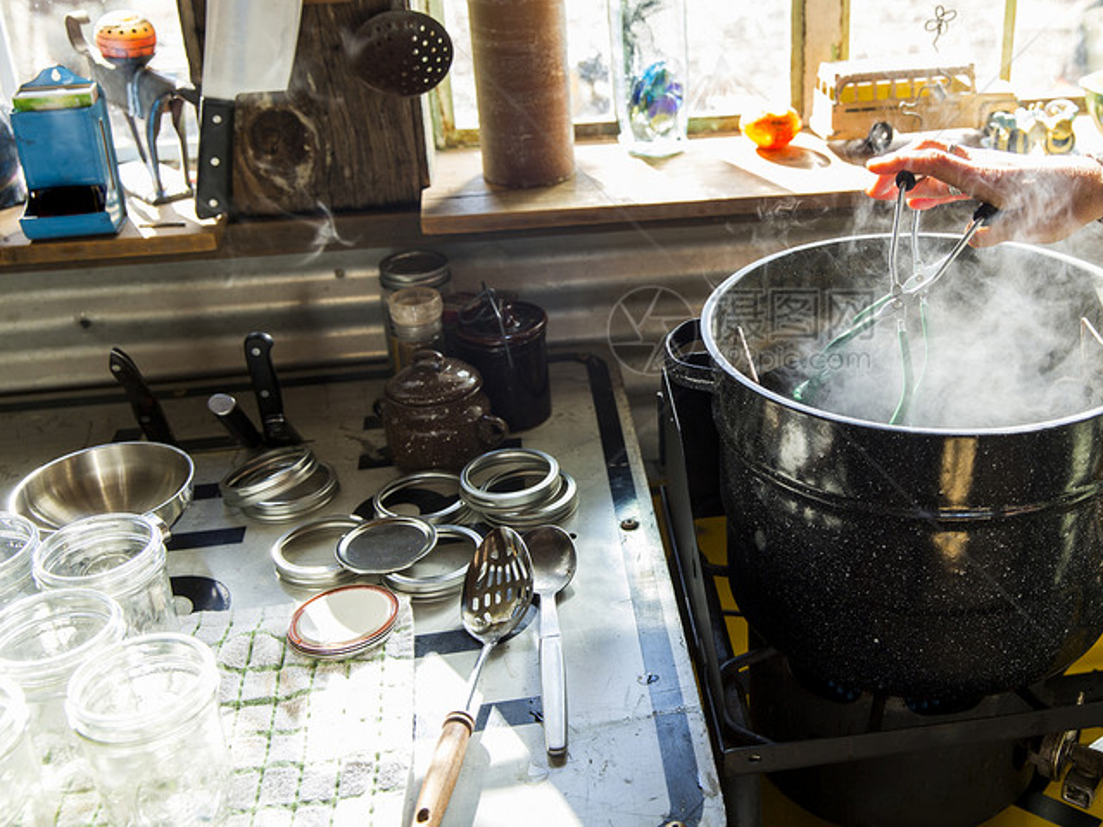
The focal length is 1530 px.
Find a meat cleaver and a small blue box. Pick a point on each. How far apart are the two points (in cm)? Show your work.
Meat cleaver: at (244, 30), depth ≈ 150.9 cm
Small blue box: at (66, 157), depth ≈ 146.2 cm
Offset in the image plane ≈ 20.3 cm
Depth offset = 150.9 - 146.2 = 4.7 cm
Total distance = √(offset in the image plane² + depth offset²) = √(20.3² + 4.7²) = 20.8 cm
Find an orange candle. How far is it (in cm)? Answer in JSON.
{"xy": [518, 31], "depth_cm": 155.5}
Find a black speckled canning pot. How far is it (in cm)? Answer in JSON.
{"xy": [929, 498], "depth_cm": 110.5}
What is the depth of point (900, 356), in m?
1.357
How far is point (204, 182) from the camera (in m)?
1.547
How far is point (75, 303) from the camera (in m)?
1.615
